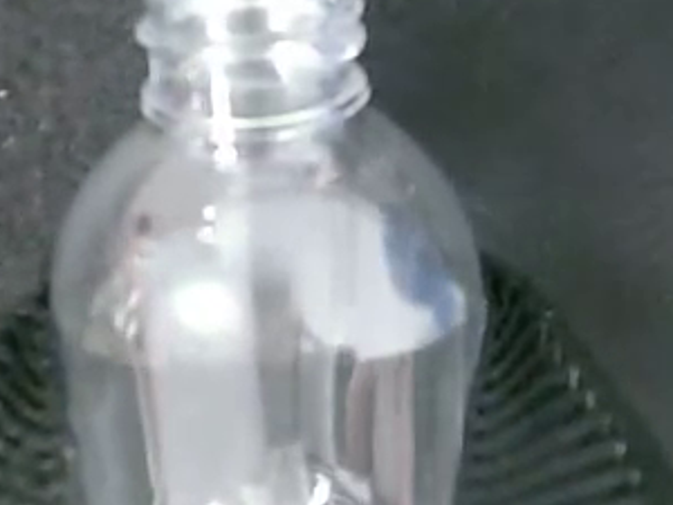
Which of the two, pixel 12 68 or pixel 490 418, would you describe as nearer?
pixel 490 418

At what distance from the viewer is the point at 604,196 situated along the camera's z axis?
141mm

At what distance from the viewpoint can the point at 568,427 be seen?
0.10 meters

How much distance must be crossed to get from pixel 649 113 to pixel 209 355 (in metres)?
0.07

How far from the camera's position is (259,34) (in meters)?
0.11

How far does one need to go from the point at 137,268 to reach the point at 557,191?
61mm

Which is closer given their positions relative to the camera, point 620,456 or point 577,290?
point 620,456

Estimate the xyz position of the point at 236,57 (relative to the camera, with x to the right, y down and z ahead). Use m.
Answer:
(-0.011, -0.021, 0.106)

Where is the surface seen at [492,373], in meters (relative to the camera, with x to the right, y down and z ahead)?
(0.016, 0.013, 0.110)

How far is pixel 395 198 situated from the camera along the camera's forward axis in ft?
0.38

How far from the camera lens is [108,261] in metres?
0.11

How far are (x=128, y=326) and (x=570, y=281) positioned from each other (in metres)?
0.07

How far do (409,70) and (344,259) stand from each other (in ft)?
0.11

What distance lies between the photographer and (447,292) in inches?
4.49

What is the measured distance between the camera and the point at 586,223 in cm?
14.3

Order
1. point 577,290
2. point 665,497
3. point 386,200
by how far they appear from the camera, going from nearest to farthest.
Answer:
point 665,497
point 386,200
point 577,290

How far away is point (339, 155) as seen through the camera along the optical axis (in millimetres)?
111

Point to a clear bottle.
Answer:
(265, 301)
